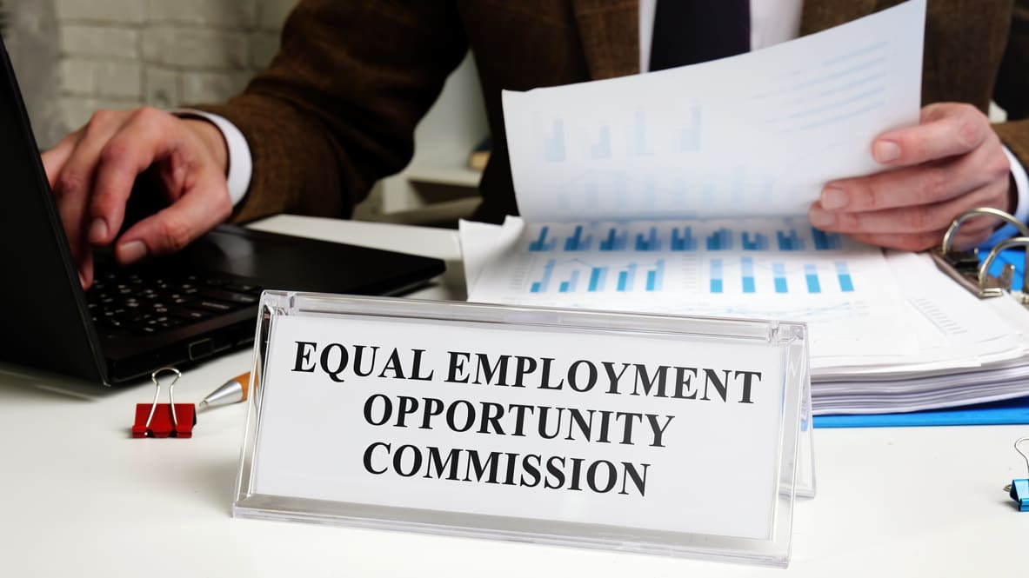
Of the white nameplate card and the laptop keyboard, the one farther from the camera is the laptop keyboard.
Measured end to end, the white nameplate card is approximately 19cm.
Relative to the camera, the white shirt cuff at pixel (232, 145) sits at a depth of 88cm.
